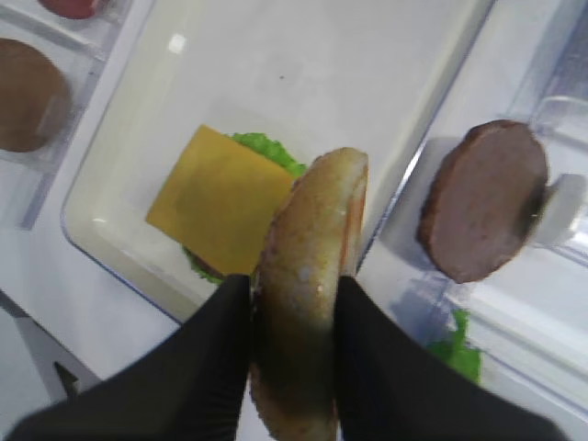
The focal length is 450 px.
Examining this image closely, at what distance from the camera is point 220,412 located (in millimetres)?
81

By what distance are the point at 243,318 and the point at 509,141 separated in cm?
18.2

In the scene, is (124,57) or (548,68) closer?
(548,68)

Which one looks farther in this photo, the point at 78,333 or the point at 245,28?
the point at 78,333

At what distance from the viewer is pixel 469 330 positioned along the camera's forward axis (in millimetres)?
285

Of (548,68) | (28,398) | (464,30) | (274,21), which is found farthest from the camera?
(28,398)

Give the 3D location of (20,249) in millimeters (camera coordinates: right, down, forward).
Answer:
(-268, 42, 440)

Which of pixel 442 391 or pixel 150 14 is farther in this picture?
pixel 150 14

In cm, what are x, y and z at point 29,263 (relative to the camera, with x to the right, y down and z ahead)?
(-25.6, 5.4, 43.4)

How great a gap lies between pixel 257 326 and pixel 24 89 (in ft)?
1.22

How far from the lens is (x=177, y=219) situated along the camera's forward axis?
1.020ft

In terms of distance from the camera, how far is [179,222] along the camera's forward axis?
310mm

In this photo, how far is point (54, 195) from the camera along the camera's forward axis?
0.43 meters

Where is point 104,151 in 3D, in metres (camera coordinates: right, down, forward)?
(-0.167, -0.048, 0.391)

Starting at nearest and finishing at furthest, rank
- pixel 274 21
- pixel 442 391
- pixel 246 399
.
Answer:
pixel 442 391, pixel 246 399, pixel 274 21

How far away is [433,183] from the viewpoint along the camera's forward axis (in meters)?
0.22

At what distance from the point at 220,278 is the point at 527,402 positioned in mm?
205

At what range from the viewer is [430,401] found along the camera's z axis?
0.207 ft

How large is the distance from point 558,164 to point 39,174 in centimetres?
43.2

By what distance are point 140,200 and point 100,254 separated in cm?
5.5

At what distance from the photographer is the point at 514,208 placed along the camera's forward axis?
250mm

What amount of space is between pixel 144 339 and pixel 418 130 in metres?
0.27

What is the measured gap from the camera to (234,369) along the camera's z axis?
0.10 m
